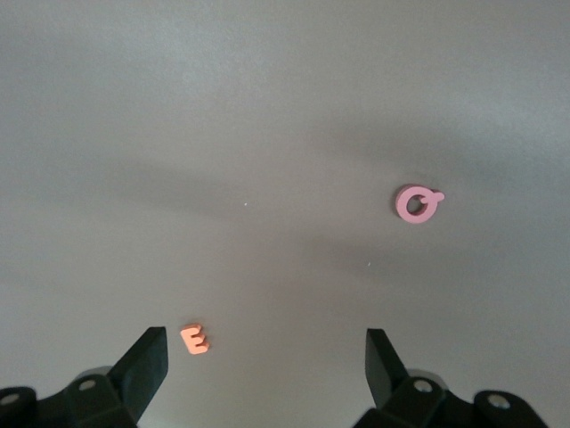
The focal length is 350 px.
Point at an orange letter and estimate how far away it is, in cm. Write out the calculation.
Pixel: (193, 339)
Opposite edges: (184, 343), (205, 335)
Size in the image = sqrt((205 - 184)**2 + (343 - 335)**2) = 22 px
True size ~ 2.3 cm
Distance from the camera = focal length * true size / size in the image = 350 * 2.3 / 22 = 36.6 cm
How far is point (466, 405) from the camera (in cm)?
10.3
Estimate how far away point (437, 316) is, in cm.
33.3
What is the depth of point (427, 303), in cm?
33.0
